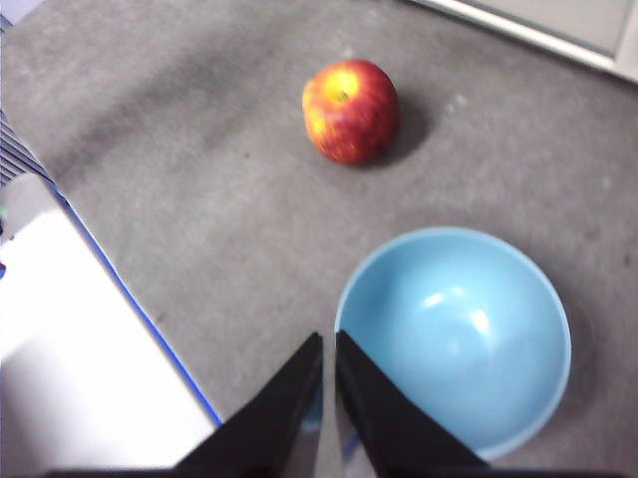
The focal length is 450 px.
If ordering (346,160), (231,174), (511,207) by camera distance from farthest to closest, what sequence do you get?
(231,174)
(346,160)
(511,207)

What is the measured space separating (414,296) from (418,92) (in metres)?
0.19

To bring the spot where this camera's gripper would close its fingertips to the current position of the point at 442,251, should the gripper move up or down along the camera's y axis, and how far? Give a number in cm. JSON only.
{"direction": "up", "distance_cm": 2.1}

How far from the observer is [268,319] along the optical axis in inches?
13.13

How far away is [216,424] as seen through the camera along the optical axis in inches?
12.29

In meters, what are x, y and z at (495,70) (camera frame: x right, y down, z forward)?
(0.138, -0.137, 0.370)

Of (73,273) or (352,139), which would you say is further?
(73,273)

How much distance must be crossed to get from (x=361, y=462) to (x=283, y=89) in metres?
0.40

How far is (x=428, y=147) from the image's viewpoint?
35.8 cm

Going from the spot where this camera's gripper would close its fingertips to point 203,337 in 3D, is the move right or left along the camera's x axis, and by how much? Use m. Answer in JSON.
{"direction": "left", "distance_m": 0.094}

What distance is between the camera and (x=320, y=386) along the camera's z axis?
106 mm

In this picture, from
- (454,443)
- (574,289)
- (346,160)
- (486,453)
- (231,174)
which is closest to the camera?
(454,443)

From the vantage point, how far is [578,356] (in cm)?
26.7

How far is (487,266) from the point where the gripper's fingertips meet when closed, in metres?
0.18

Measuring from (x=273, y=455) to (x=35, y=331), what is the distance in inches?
16.10

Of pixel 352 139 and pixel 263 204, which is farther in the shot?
pixel 263 204

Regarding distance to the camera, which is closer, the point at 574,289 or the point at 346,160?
the point at 574,289

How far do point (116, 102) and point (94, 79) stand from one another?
63 millimetres

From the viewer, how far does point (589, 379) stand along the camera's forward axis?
26.0 centimetres

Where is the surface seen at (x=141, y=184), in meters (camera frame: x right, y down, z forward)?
(-0.178, -0.051, 0.432)

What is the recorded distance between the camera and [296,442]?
7.8cm

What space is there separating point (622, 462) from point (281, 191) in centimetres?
29.0

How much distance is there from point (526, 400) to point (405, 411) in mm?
195

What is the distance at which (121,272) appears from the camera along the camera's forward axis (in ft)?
1.29

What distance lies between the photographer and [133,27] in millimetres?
556

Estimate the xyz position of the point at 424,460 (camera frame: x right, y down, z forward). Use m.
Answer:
(0.014, 0.033, 0.067)

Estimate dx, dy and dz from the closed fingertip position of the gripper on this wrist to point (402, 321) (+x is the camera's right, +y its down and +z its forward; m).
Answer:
(0.048, 0.025, 0.170)
